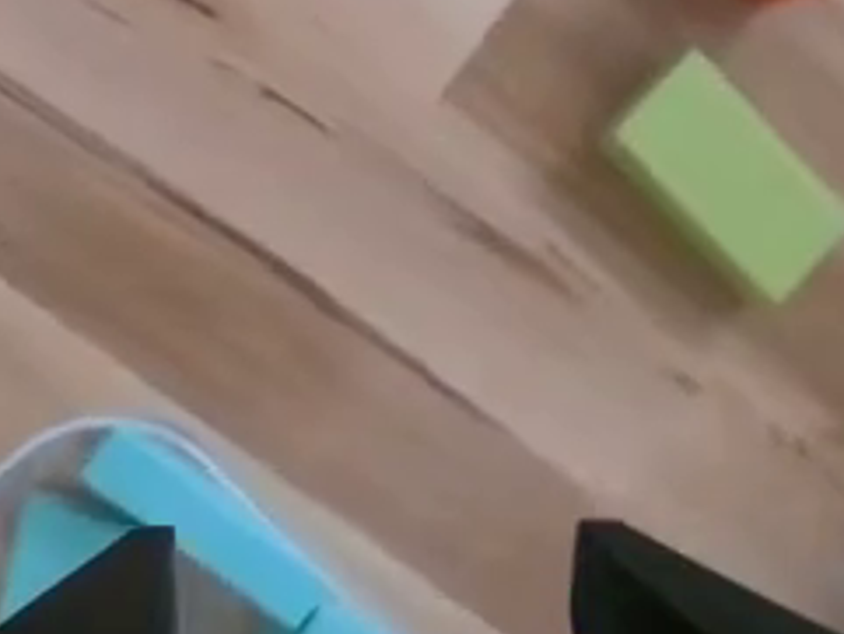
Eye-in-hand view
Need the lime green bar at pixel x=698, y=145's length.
6.0 centimetres.
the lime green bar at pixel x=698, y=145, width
3.2 centimetres.
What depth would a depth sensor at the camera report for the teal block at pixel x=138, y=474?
26.1 centimetres.
